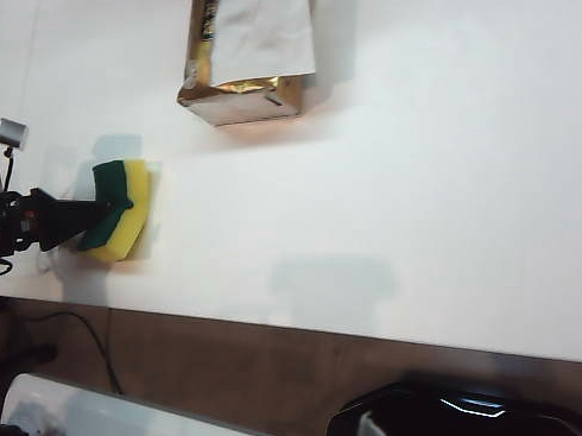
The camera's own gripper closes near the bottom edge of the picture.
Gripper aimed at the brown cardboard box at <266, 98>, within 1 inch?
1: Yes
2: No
2: No

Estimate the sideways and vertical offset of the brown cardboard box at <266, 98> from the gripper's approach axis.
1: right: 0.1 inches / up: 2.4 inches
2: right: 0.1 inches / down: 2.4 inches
2: right: 0.1 inches / down: 2.4 inches

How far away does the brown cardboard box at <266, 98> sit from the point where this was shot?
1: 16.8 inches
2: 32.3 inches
1: 16.8 inches

